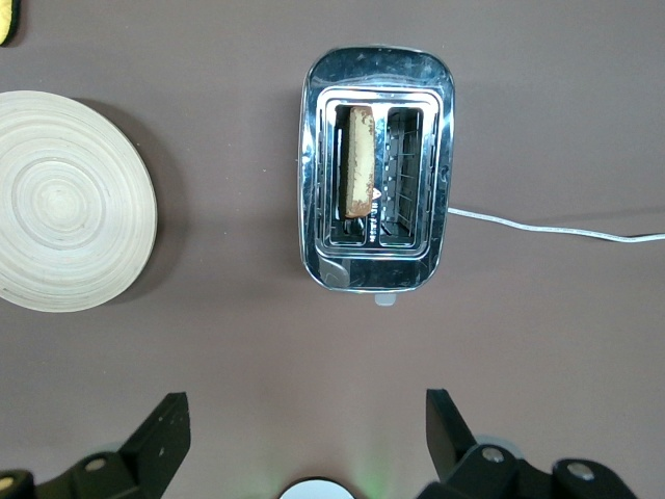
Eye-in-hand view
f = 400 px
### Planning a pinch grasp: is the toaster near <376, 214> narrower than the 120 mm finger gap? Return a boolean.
False

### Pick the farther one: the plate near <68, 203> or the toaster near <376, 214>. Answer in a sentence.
Given the plate near <68, 203> and the toaster near <376, 214>, the farther one from the lens is the plate.

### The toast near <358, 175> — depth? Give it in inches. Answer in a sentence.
In camera coordinates, the toast near <358, 175> has a depth of 14.2 in.

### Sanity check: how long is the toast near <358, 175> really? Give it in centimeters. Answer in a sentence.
The physical length of the toast near <358, 175> comes to roughly 10.1 cm.

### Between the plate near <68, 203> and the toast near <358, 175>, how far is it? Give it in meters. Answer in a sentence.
The distance from the toast near <358, 175> to the plate near <68, 203> is 0.455 m.

